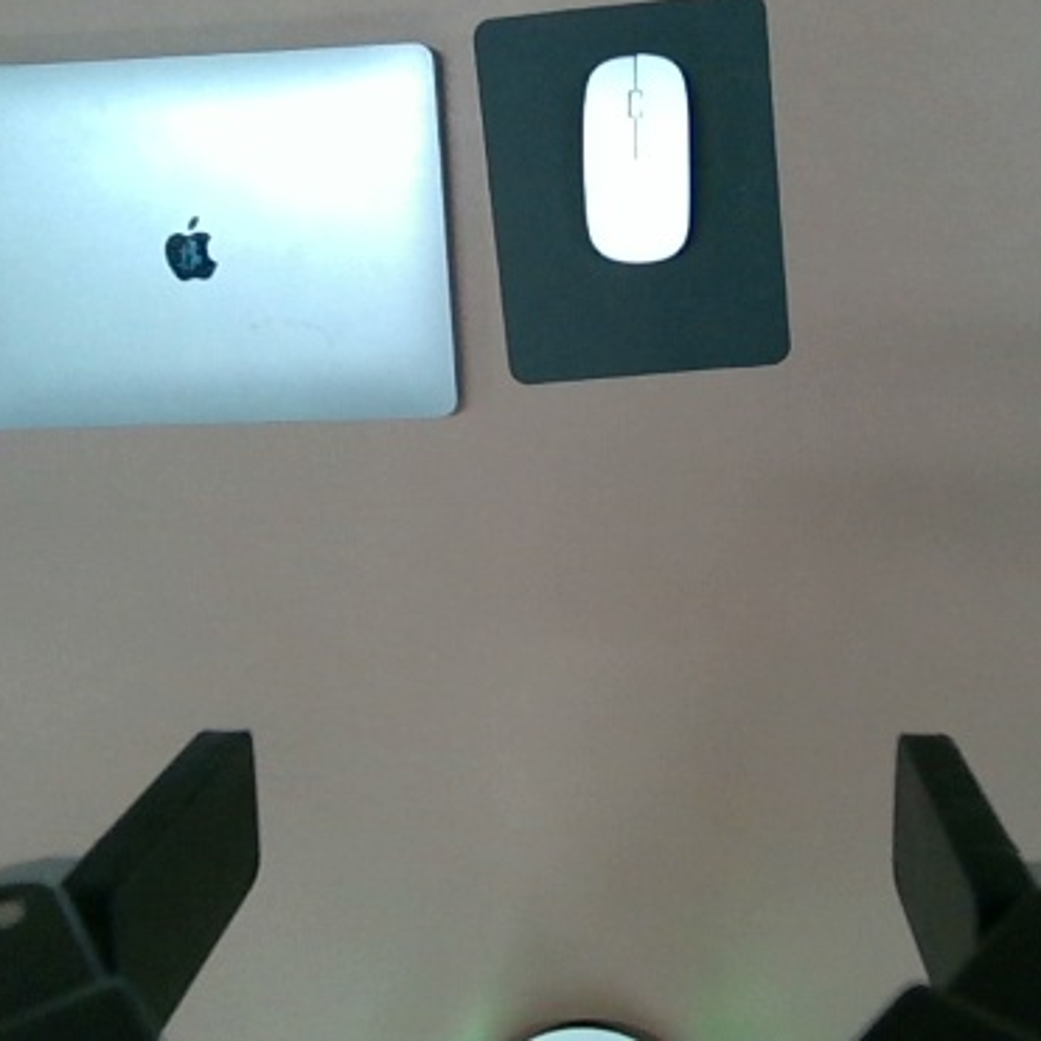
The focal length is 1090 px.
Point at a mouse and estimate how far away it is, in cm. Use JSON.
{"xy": [641, 158], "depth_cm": 60.3}
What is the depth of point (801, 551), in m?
0.652
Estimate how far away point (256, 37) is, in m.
0.615
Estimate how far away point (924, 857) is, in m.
0.137
